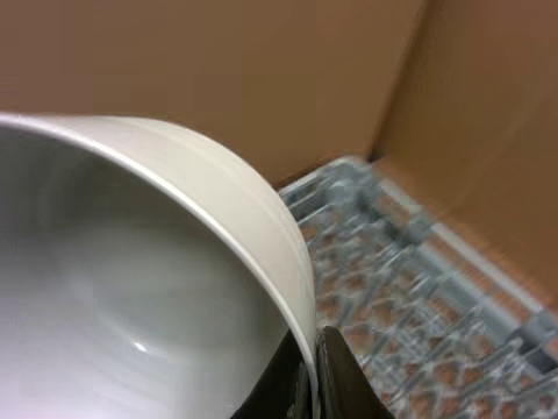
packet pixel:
not in the image
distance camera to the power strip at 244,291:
power strip not visible
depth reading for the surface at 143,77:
13 in
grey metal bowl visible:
yes
